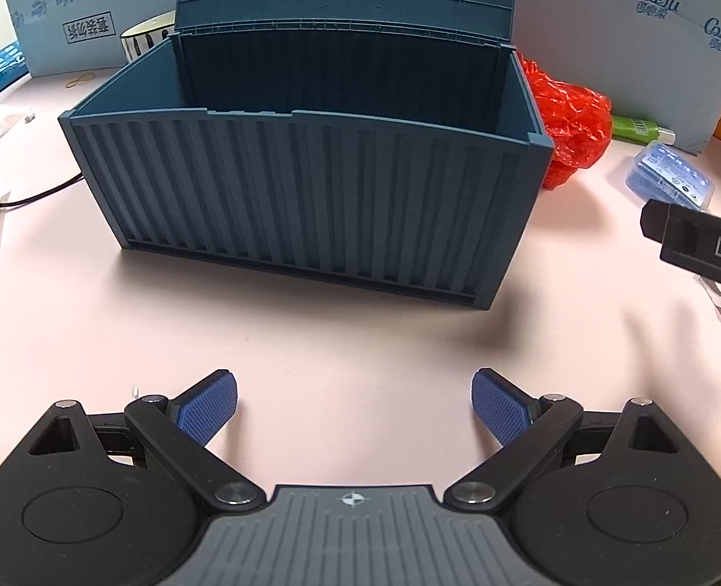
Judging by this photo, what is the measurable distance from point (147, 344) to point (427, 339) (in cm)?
13.4

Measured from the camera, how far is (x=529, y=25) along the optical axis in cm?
26.8

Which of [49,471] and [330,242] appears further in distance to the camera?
[330,242]

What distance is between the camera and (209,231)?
7.28 inches

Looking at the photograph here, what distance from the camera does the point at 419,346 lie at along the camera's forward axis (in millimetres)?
179

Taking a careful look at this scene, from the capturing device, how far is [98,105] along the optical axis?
159mm

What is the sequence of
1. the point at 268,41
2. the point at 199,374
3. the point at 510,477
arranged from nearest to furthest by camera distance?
the point at 510,477, the point at 199,374, the point at 268,41

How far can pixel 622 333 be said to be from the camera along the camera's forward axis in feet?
0.595

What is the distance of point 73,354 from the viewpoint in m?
0.169

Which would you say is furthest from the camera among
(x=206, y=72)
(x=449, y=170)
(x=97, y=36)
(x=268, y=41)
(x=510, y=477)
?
(x=97, y=36)

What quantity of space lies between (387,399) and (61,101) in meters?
0.522

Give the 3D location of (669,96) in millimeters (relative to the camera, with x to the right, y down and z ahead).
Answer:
(299, -186, 266)

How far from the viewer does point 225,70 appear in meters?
0.217

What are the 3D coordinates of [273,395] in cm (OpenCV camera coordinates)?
(-3.7, 4.4, 16.4)

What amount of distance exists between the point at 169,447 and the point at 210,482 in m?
0.015

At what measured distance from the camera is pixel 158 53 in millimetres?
192

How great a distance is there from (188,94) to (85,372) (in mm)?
189

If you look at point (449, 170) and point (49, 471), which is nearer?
point (49, 471)

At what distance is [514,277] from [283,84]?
0.582 feet

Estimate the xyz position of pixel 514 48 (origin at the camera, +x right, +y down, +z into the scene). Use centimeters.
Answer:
(8.4, -13.0, 17.6)

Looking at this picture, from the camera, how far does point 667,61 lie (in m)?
0.241

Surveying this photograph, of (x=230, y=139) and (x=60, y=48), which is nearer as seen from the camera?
(x=230, y=139)

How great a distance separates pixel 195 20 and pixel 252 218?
0.148m
